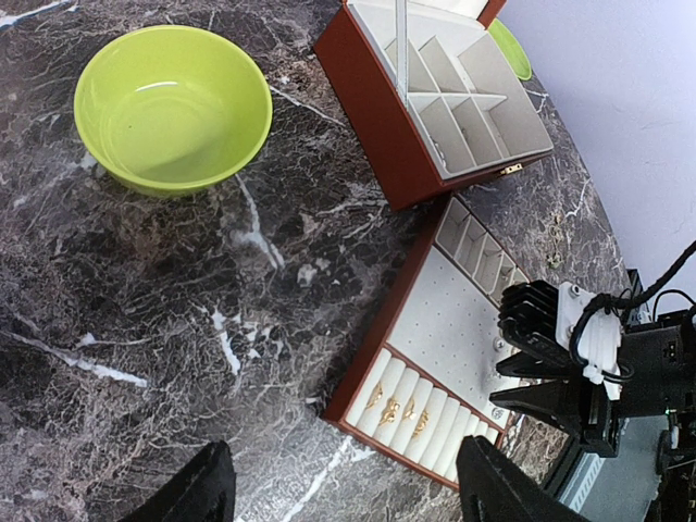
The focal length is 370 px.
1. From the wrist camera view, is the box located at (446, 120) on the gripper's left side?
No
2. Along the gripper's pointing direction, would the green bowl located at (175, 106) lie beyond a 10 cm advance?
Yes
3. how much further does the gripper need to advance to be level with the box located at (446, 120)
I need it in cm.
28.1 cm
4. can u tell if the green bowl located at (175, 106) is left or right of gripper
Left
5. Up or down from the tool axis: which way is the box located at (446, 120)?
Up
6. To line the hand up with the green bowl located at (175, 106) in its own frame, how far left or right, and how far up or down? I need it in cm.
11.0 cm to the left, 9.3 cm up
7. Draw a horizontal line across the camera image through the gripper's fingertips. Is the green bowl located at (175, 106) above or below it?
Above
